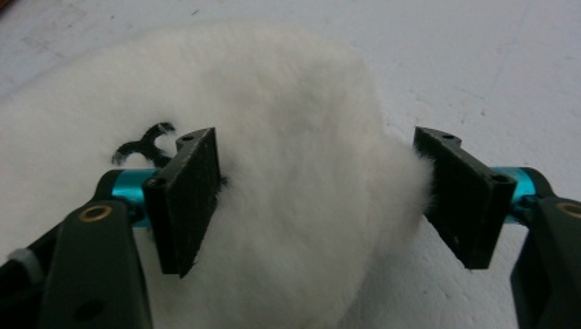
further back: the surface at (111, 113) or the surface at (433, 177) = the surface at (111, 113)
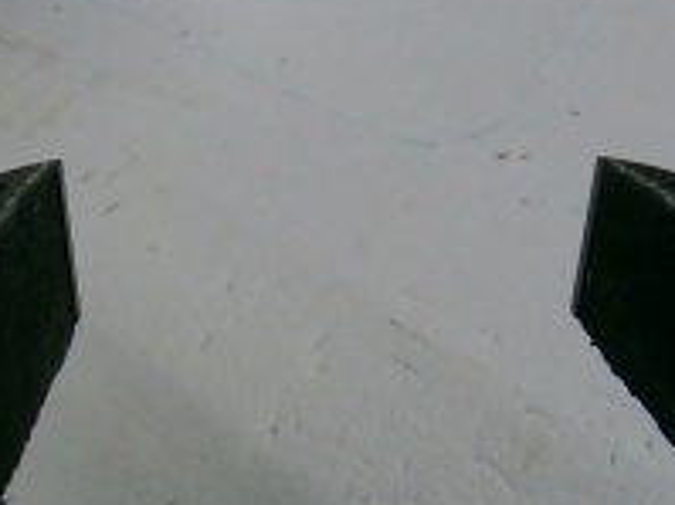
further back: the surface at (371, 347) or the surface at (530, 181) = the surface at (530, 181)
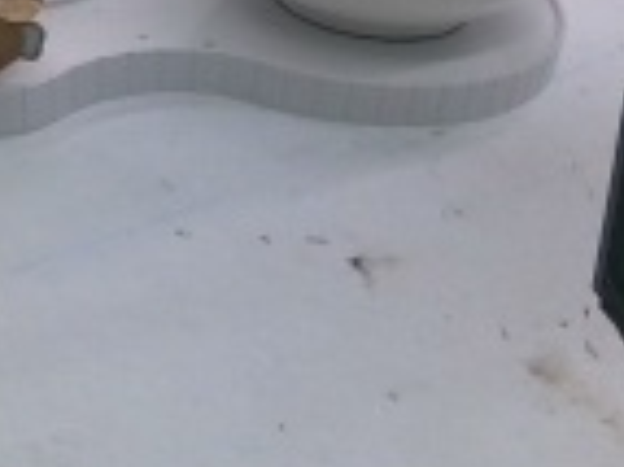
further back: the surface at (233, 85) or the surface at (617, 355) = the surface at (233, 85)
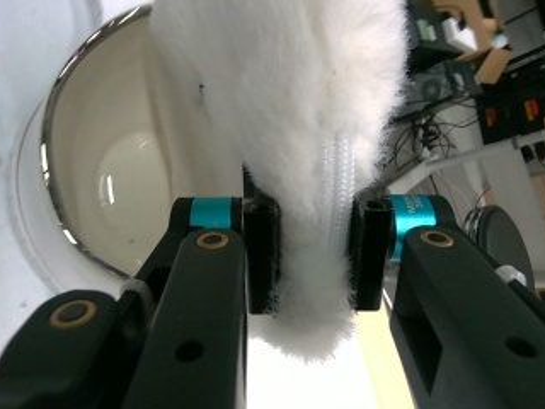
further back: the surface at (506, 155) or the surface at (322, 166) = the surface at (506, 155)
